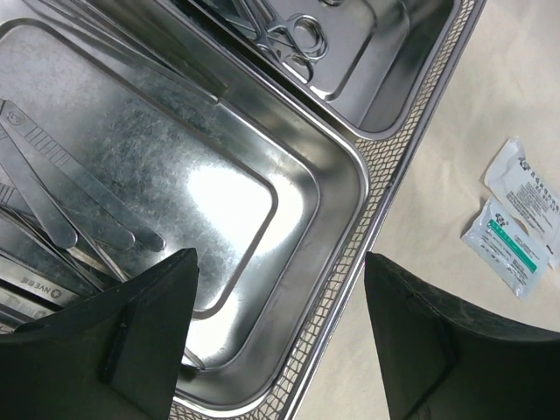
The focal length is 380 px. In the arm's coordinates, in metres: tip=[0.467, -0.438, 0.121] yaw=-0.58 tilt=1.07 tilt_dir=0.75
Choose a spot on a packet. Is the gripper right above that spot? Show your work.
Packet: pixel (516, 257)
Spot straight below the gripper: (224, 262)
Error right in the image ≈ 0.266 m
Error up in the image ≈ 0.005 m
Image right, in the arm's axes = (cos(yaw), sin(yaw)) = (cos(-0.58), sin(-0.58)) = (0.836, -0.548)
Image up, in the arm's axes = (-sin(yaw), cos(yaw)) = (0.548, 0.836)
Move = error right × image right + error up × image up = 0.266 × (0.836, -0.548) + 0.005 × (0.548, 0.836) = (0.225, -0.142) m
New position = tip + move = (0.467, -0.438) + (0.225, -0.142) = (0.692, -0.580) m
Distance to move = √(0.225² + (-0.142)²) = 0.266 m
Lined up (within 0.02 m)? 0.266 ≥ 0.02, so no
